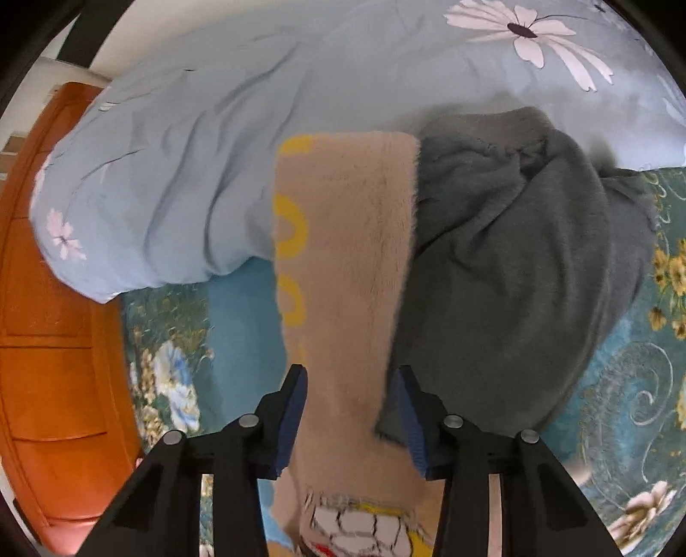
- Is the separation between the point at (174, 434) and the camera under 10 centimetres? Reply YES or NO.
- YES
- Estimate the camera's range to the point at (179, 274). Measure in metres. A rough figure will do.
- Looking through the camera, the point at (179, 274) is about 0.35 metres away.
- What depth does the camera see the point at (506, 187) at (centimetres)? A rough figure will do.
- The point at (506, 187) is at a depth of 16 centimetres.
